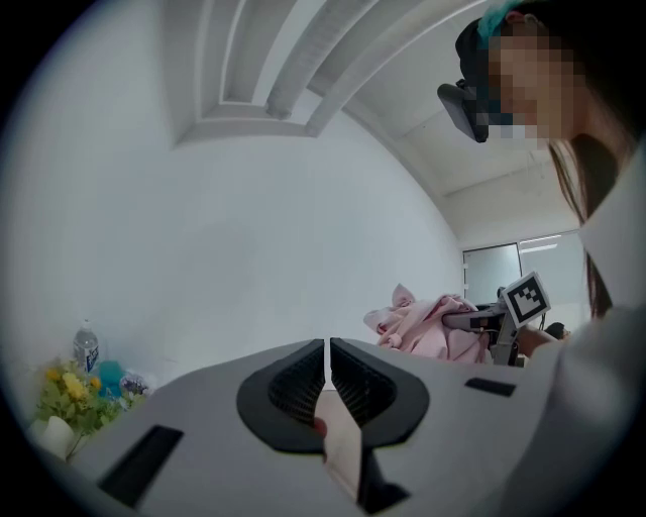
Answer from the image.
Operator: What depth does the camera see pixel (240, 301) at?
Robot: 17.5 inches.
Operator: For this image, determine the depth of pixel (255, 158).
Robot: 20.5 inches.
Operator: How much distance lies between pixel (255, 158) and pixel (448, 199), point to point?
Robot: 129.9 inches.
